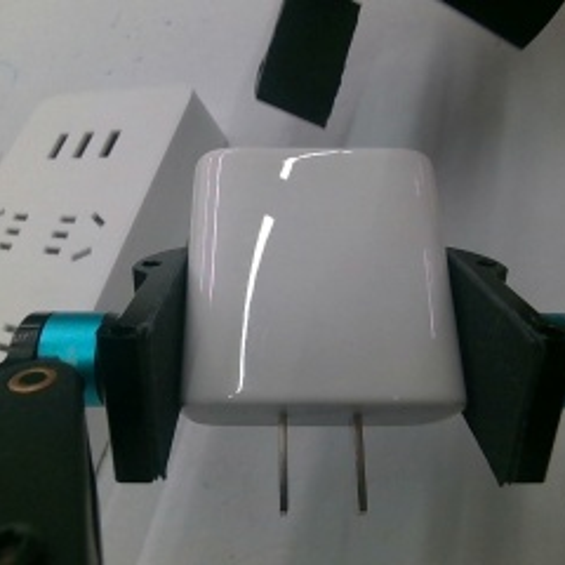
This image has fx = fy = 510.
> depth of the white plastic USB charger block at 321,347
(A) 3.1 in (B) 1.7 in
A
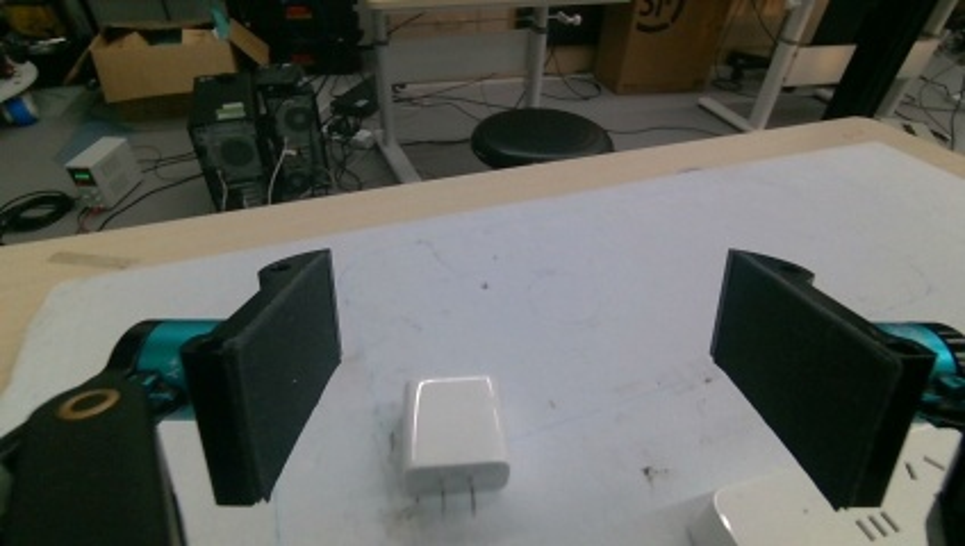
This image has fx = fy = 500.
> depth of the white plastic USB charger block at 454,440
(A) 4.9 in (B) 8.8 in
B
